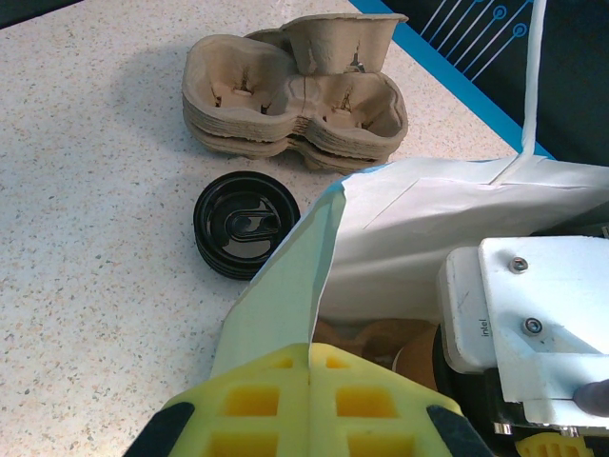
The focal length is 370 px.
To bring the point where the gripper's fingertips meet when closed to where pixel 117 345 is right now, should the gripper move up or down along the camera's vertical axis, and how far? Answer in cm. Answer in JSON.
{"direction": "down", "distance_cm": 6.0}

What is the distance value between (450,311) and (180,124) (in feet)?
1.154

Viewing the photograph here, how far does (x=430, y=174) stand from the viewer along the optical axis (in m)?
0.134

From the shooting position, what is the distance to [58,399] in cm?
27.2

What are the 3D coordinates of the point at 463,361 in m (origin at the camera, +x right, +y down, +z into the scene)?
(0.050, 0.042, 0.115)

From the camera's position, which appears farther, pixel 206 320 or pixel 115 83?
pixel 115 83

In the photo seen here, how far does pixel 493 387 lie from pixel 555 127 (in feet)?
1.881

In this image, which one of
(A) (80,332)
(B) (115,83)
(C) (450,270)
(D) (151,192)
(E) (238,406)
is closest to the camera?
(E) (238,406)

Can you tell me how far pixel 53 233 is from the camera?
0.314 m

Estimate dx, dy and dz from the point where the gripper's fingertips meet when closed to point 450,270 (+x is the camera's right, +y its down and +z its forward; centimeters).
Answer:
(5.0, -1.9, 3.6)

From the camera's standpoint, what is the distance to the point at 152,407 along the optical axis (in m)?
0.288

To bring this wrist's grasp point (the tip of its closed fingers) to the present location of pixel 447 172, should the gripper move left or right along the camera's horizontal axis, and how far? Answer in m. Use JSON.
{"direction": "right", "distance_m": 0.051}

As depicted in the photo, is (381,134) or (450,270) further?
(381,134)

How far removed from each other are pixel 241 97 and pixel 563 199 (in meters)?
0.305

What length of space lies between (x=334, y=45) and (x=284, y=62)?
2.91 inches

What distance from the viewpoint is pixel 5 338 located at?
277 millimetres

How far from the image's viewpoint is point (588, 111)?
50.9 centimetres

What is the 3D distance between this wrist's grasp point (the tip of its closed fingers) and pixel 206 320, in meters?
0.252

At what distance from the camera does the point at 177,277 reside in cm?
33.1

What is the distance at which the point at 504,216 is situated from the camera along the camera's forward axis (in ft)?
0.526

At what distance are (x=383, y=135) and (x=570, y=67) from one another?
326 mm

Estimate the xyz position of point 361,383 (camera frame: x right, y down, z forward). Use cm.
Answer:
(1.1, 3.0, 7.0)

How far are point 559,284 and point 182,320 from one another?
0.924 ft

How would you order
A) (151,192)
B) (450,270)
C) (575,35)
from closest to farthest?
(450,270) → (151,192) → (575,35)

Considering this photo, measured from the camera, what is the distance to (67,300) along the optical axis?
29.8cm

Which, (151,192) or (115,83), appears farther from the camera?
(115,83)

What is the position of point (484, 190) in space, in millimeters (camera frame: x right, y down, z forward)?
(71, -15, 144)
